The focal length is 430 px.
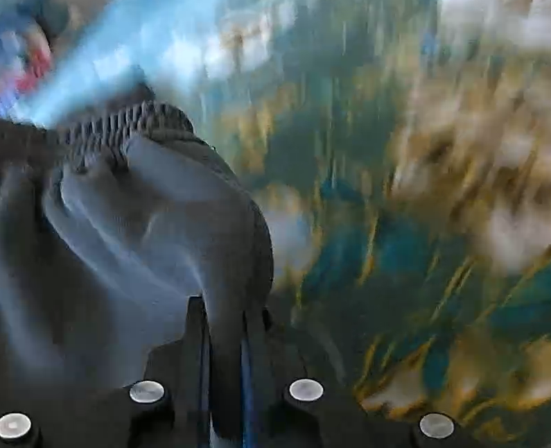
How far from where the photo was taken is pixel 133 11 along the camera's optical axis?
3.492 feet

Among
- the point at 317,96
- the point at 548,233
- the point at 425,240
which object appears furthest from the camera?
the point at 317,96

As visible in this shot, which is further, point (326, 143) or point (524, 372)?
point (326, 143)

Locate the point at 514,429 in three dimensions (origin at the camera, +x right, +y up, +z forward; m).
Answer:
(0.103, -0.086, 0.143)

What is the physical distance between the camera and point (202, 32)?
63.7cm

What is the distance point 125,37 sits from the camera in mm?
871

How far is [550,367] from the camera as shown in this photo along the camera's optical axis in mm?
151

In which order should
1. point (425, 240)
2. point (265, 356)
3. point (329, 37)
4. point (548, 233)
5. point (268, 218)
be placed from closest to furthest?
1. point (265, 356)
2. point (548, 233)
3. point (425, 240)
4. point (268, 218)
5. point (329, 37)

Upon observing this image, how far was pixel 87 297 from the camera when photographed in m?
0.16

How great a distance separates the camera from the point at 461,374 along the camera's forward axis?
171 millimetres

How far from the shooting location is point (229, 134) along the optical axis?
0.40 m

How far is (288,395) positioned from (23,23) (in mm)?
1388

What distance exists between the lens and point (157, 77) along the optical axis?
0.59 m

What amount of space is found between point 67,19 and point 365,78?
130.1cm

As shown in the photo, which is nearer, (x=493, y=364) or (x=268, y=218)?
(x=493, y=364)

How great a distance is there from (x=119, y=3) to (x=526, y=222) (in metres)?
1.52

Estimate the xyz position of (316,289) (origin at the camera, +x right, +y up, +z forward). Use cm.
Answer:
(2.4, -3.7, 24.0)

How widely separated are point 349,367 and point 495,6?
367 mm

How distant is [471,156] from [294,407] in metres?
0.23

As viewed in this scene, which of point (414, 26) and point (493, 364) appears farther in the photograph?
point (414, 26)

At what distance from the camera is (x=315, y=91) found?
1.240 feet

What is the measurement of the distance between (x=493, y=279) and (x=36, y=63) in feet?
4.35

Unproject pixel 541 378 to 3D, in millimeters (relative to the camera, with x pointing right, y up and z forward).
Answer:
(119, -68, 151)
